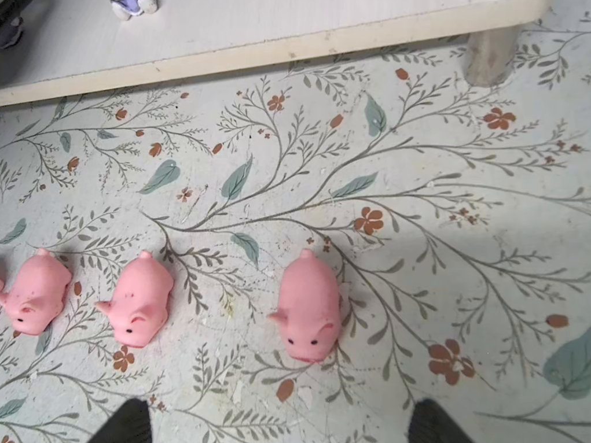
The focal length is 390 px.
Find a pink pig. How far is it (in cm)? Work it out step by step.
Position in the image: (136, 311)
Endpoints: (116, 284), (164, 322)
Span in the image = √((164 - 116)² + (322 - 284)²) = 61 px
Actual span ≈ 3.4 cm
Depth = focal length × actual span / span in the image = 390 × 3.4 / 61 = 21.7 cm
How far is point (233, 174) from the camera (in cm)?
26.0
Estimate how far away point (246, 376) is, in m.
0.205
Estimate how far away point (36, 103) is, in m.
0.363
